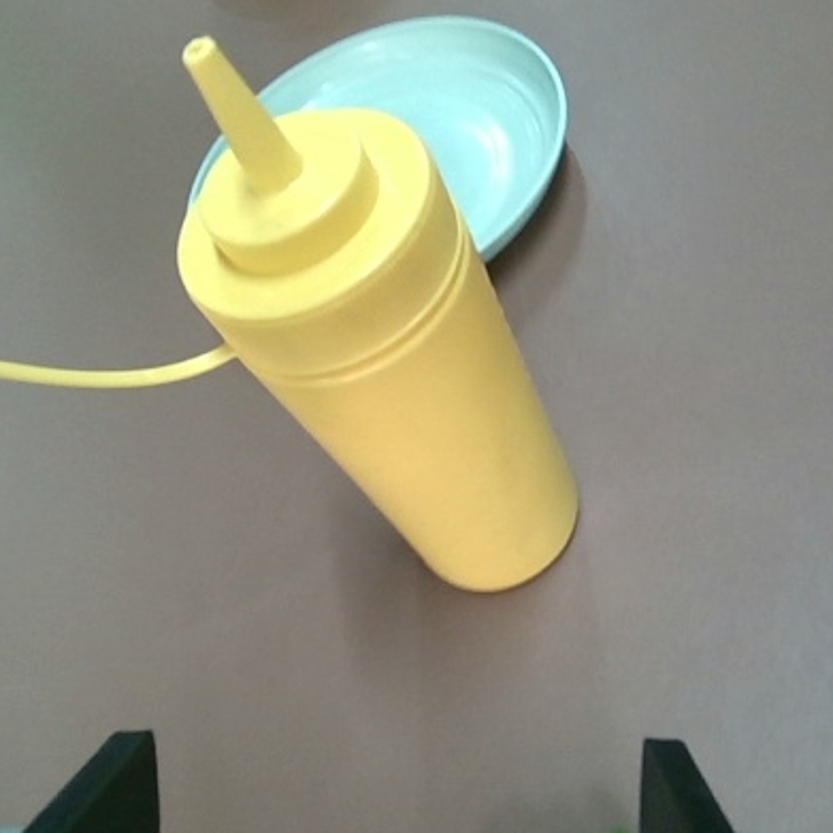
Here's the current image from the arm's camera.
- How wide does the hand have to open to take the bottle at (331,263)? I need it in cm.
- 5.8 centimetres
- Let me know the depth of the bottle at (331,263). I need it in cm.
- 16.6 centimetres
